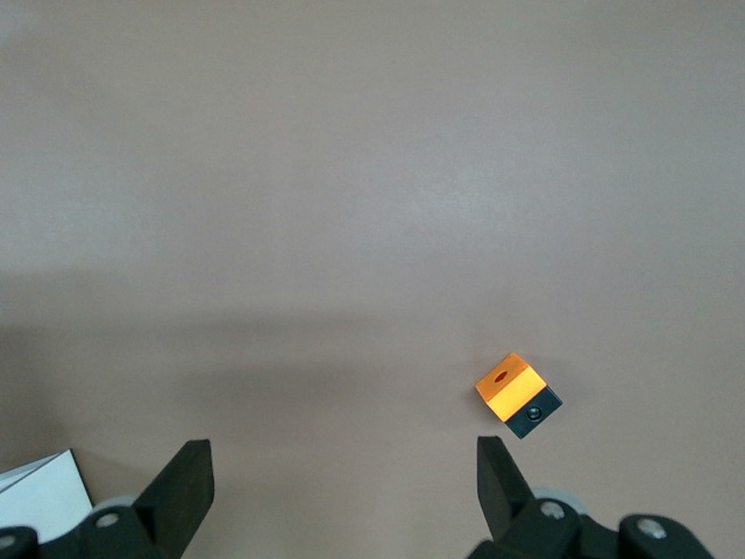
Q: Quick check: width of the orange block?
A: 0.072 m
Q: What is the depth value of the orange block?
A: 0.556 m
